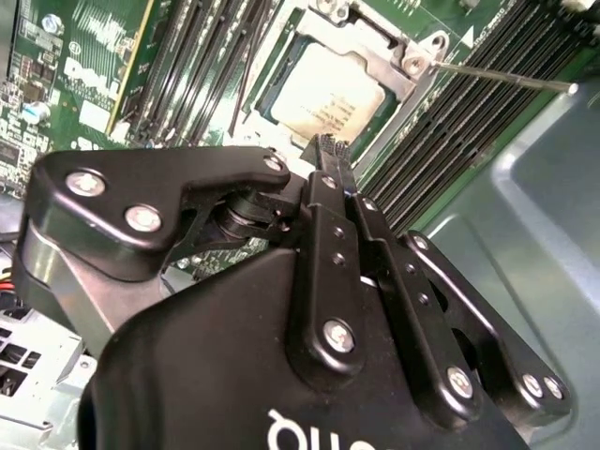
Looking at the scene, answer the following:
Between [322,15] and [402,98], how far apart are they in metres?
0.051

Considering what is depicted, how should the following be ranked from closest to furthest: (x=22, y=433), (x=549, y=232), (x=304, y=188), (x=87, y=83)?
(x=304, y=188) → (x=549, y=232) → (x=87, y=83) → (x=22, y=433)

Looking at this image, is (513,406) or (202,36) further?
(202,36)

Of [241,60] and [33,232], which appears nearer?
[33,232]

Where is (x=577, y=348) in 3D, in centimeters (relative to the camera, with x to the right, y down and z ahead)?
(9.3, 4.1, 12.1)

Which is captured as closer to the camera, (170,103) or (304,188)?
(304,188)

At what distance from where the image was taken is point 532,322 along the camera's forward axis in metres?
0.139

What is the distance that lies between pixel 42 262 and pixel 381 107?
152 mm

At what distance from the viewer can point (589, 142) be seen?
0.156 metres

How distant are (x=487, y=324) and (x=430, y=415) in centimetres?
4.4

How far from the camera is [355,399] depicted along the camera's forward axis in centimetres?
6.7

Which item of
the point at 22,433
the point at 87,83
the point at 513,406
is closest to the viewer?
the point at 513,406

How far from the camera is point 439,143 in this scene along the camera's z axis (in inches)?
7.46

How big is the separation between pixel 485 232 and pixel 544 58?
0.083m

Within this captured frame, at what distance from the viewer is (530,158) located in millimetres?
181

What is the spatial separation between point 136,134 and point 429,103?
14.2cm

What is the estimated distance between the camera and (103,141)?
195 millimetres

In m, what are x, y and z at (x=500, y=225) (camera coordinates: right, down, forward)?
(0.095, 0.001, 0.174)

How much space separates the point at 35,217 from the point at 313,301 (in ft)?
0.184

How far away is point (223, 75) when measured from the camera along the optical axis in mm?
173

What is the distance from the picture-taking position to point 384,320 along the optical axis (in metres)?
0.090

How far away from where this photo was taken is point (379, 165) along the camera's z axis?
19.8 centimetres

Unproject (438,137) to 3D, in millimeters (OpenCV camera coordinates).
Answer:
(71, -44, 188)
